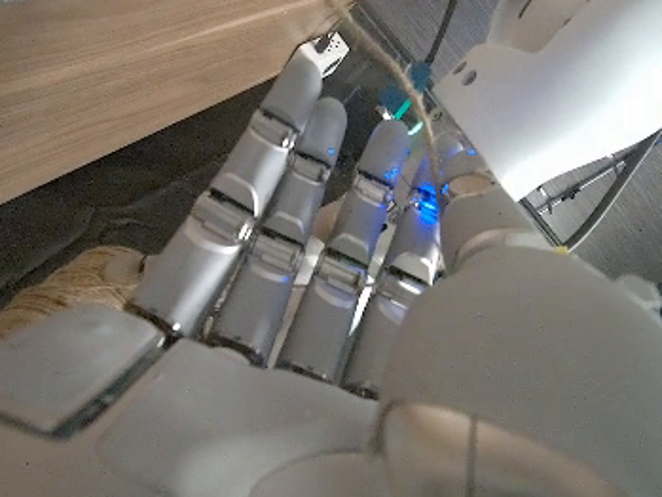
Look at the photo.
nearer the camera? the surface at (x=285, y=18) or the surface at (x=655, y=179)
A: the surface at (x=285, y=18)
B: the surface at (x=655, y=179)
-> A
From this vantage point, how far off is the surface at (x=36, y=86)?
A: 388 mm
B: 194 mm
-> A
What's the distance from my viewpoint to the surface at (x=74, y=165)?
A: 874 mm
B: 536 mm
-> B
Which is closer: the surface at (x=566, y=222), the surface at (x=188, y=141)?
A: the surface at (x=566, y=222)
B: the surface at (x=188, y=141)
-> B
